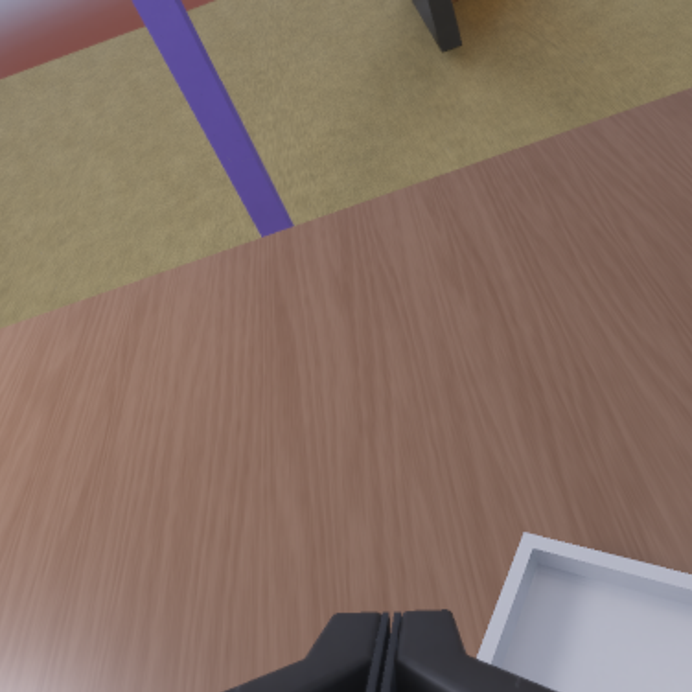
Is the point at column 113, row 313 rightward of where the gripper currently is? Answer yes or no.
No.
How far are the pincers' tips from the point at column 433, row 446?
The straight-line distance between the gripper tips and the point at column 433, row 446 is 20.4 centimeters.
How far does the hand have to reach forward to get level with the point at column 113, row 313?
The point at column 113, row 313 lies ahead of the gripper tips, along the gripper axis, by 37.4 centimeters.
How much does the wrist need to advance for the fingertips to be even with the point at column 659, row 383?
In the pointing direction, the distance still to close between the jaws and the point at column 659, row 383 is 19.5 centimeters.
